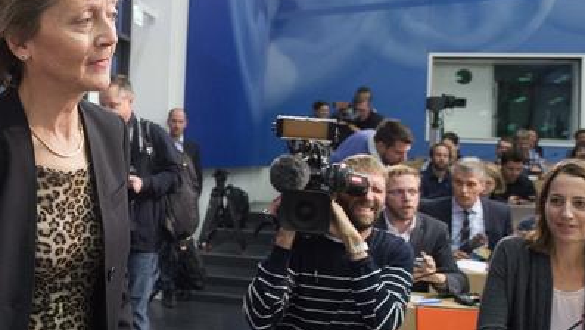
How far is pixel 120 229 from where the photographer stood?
110 centimetres

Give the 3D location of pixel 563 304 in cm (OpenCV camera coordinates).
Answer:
(87, 45, 218)

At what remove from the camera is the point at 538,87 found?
34.4ft

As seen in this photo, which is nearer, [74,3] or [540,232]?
[74,3]

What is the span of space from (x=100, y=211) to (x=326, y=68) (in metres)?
9.66

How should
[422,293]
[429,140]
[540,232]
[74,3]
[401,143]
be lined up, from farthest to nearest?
[429,140] > [401,143] > [422,293] > [540,232] > [74,3]

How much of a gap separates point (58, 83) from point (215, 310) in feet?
16.6

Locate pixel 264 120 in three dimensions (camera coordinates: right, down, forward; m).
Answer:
(-0.45, -0.71, 10.52)

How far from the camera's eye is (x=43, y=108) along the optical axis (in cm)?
107

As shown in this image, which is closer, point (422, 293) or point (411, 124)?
point (422, 293)

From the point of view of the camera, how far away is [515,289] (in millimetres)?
2199

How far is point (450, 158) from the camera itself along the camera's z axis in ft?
19.0

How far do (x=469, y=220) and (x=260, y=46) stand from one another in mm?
6200

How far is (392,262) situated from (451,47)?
887cm

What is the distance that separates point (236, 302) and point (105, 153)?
17.0ft

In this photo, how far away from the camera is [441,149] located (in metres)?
5.69

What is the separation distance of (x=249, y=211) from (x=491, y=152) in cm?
414

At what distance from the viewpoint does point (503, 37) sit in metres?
10.3

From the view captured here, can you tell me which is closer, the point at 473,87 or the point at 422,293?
the point at 422,293

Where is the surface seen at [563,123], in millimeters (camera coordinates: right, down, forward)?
(4136, -638, 10400)

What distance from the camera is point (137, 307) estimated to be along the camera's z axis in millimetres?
3255

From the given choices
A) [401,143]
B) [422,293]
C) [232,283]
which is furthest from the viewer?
[232,283]

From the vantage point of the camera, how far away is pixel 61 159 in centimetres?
108
